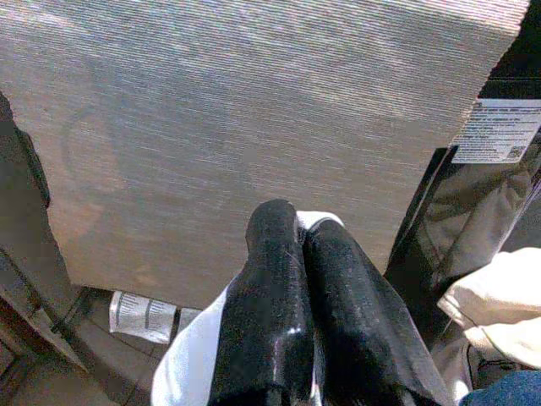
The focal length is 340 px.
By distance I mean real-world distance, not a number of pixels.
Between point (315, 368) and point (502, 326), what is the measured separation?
0.268m

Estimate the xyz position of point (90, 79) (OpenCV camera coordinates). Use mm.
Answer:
(-124, -83, 234)

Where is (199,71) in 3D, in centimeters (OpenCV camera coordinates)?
(-4.6, -8.2, 21.8)

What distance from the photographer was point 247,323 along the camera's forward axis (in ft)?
0.189

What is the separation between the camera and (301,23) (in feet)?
0.645

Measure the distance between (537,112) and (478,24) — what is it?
81 mm

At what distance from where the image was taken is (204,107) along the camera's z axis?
0.760 ft

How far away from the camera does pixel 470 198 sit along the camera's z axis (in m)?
0.279

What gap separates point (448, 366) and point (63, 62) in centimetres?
42.3

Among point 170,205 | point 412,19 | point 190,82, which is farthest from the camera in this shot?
point 170,205

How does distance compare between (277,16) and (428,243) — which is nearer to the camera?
(277,16)

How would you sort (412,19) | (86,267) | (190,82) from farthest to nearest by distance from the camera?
1. (86,267)
2. (190,82)
3. (412,19)

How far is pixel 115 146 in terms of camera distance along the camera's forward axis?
0.262 m

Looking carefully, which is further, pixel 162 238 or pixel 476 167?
pixel 162 238

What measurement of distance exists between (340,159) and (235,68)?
93 mm

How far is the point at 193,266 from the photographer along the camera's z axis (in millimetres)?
332

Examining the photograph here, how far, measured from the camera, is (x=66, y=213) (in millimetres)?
324

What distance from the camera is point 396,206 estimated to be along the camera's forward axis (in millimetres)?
263

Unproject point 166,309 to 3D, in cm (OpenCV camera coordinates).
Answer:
(-12.1, 12.7, 39.2)

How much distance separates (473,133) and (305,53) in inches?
4.93

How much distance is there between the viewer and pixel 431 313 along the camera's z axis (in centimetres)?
37.0

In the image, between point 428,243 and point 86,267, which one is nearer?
point 428,243

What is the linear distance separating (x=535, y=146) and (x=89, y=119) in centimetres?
32.1
